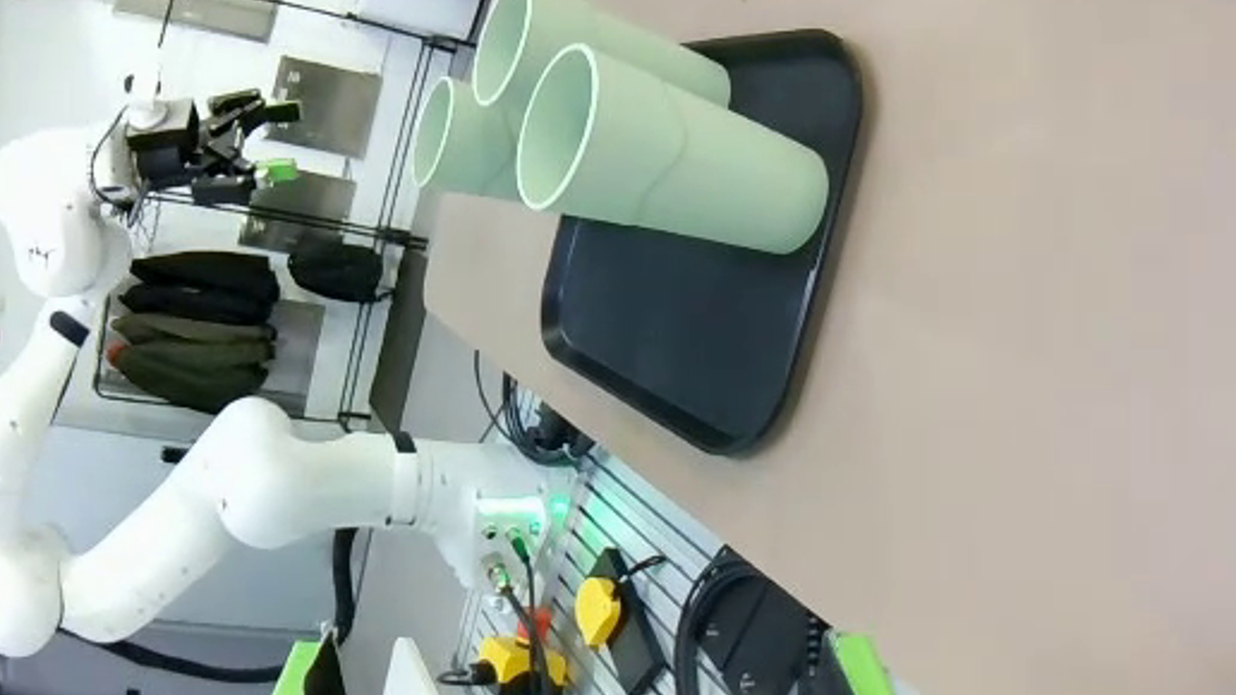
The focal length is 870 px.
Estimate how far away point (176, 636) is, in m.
4.625
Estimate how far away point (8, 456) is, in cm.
80.6
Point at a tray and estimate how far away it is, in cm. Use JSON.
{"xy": [691, 329], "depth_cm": 57.5}
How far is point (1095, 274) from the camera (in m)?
0.311
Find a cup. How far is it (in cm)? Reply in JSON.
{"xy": [621, 147], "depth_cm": 39.6}
